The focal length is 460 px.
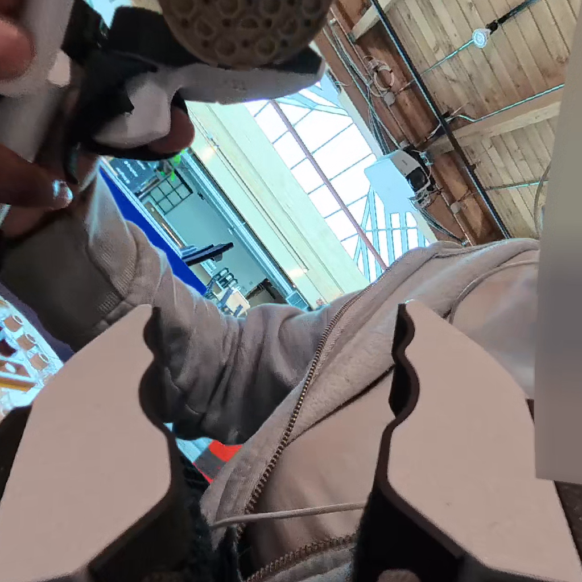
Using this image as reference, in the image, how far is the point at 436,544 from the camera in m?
0.062

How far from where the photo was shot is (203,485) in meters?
0.374

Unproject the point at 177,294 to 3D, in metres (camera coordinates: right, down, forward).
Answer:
(-0.079, 0.006, 0.320)

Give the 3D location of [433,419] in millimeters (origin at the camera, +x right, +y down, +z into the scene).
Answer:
(26, 25, 83)

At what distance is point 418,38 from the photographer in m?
4.213

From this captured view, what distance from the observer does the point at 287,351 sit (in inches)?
15.05

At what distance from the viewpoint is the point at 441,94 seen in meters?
4.427

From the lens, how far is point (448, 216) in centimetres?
492.7

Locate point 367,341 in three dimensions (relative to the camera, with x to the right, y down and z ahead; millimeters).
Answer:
(52, 37, 310)

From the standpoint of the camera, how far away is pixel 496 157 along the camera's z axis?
429.6 centimetres

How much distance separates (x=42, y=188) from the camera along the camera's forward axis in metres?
0.165

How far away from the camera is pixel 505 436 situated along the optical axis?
80mm
